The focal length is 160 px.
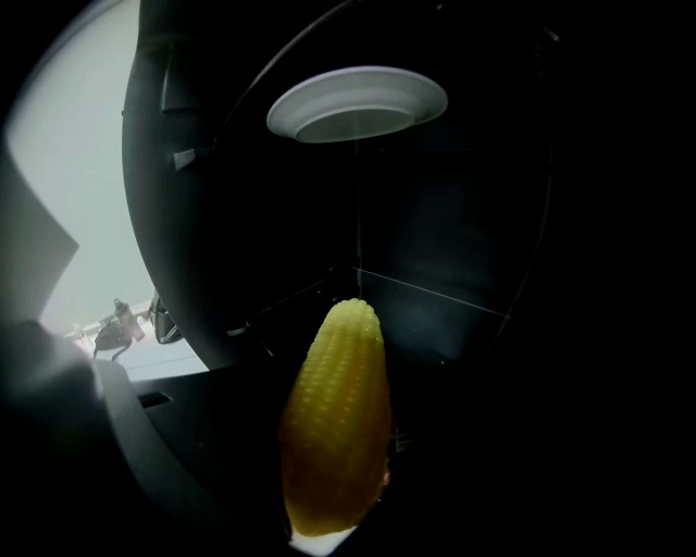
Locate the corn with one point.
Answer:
(337,435)

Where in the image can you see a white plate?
(356,102)

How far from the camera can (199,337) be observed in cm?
15.3

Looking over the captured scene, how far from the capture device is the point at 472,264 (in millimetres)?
203

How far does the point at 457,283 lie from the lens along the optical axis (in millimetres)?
225

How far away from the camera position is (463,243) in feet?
0.663

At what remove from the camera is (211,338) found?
16.4 cm

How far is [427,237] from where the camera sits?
23.2 cm

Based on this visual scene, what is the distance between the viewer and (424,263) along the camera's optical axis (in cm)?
24.8

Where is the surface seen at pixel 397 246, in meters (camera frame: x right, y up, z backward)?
(0.083, 0.051, -0.269)

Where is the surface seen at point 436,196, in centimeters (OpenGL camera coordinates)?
(12.7, 11.5, -20.6)

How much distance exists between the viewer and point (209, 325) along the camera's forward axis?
16.0 cm
